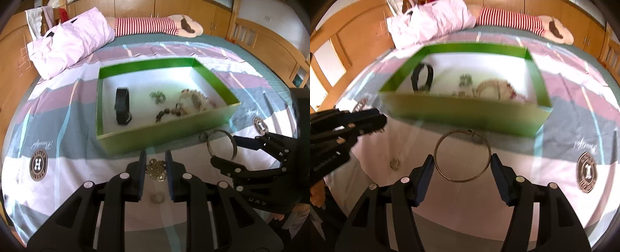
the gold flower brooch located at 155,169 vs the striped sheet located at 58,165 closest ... the gold flower brooch
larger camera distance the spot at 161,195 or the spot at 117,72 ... the spot at 117,72
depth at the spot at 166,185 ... 0.178 meters
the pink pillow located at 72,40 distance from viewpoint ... 0.364 meters
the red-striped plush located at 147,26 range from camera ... 0.729 meters
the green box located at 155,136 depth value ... 0.187 meters
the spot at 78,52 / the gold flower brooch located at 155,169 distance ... 0.616 meters
